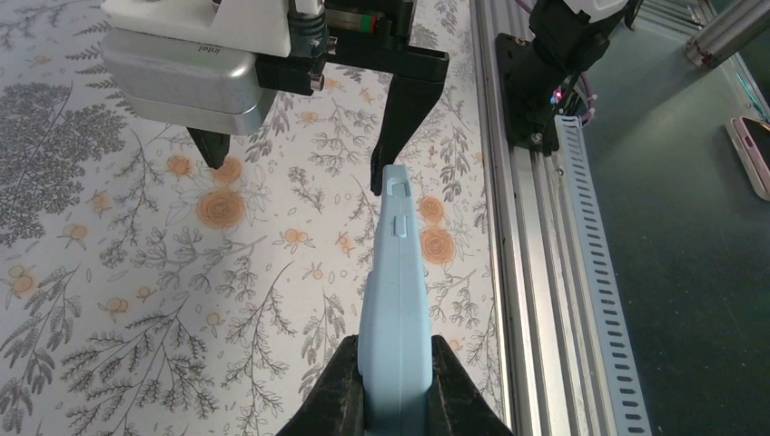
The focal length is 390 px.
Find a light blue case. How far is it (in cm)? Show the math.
Pixel: (394, 335)
Edges: (364, 300), (427, 300)
Apparent size = 427 − 364 = 63 px
Actual size ≈ 1.3 cm
Depth = focal length × actual size ÷ apparent size = 390 × 1.3 ÷ 63 = 8.0 cm
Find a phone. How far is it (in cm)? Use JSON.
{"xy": [749, 131], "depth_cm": 61.4}
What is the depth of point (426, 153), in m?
0.44
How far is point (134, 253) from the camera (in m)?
0.31
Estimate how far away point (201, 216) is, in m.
0.34
